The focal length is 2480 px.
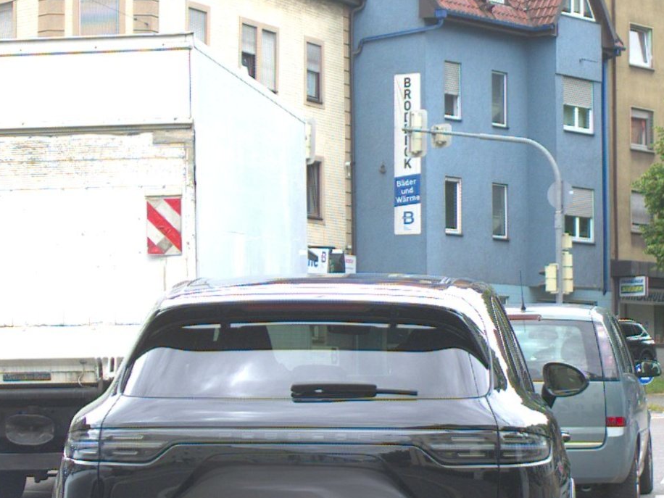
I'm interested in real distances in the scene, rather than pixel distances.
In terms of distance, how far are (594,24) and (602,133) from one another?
3.26 meters

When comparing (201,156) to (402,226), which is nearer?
(201,156)

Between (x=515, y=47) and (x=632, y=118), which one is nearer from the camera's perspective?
(x=515, y=47)

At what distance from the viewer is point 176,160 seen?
17.6 meters

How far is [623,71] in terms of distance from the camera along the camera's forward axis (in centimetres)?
7554

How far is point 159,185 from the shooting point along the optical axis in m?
17.6

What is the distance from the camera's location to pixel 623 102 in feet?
248

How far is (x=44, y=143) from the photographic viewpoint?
17.8 m

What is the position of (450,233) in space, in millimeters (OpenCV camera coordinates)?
(3312, -419, 69743)

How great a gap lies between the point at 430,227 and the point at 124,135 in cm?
5234

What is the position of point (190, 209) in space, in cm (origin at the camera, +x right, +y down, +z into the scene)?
(-100, -28, 1763)

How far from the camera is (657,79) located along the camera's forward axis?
260ft

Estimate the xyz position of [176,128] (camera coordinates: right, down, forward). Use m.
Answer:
(-1.10, -0.85, 17.65)

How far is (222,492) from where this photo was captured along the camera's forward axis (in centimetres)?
810

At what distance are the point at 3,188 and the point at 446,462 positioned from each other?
9.96 m

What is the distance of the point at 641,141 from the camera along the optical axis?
78237 millimetres

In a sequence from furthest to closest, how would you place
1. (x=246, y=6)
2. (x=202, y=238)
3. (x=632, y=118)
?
(x=632, y=118) → (x=246, y=6) → (x=202, y=238)

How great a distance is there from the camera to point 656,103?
79159mm

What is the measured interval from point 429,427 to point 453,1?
6197 centimetres

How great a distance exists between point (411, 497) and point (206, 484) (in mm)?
689

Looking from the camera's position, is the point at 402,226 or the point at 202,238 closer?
the point at 202,238

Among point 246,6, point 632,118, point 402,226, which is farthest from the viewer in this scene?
point 632,118

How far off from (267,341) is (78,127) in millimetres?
9399
